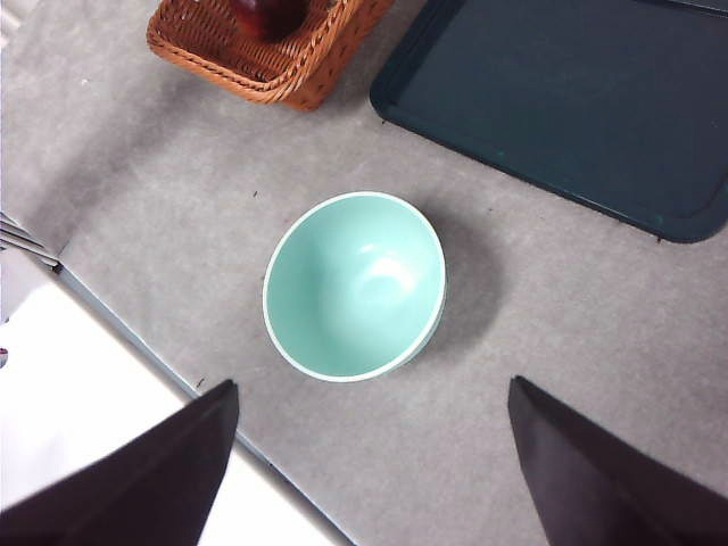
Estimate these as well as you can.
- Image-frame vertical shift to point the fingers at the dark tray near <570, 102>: up
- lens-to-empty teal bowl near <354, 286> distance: 36.8 cm
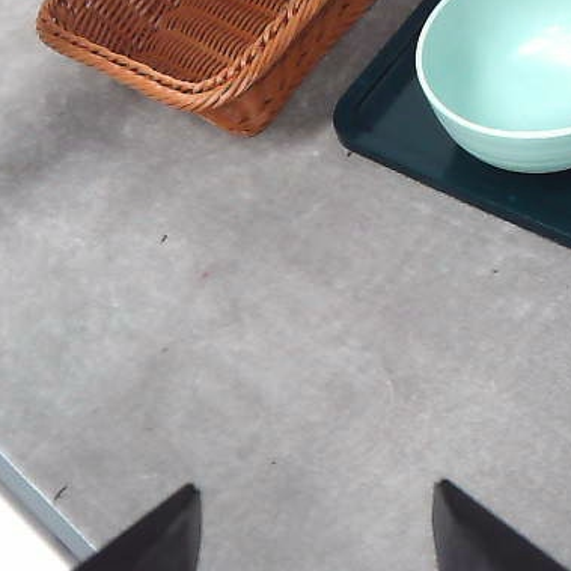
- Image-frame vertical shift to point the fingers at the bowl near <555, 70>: up
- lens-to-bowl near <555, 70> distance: 36.5 cm
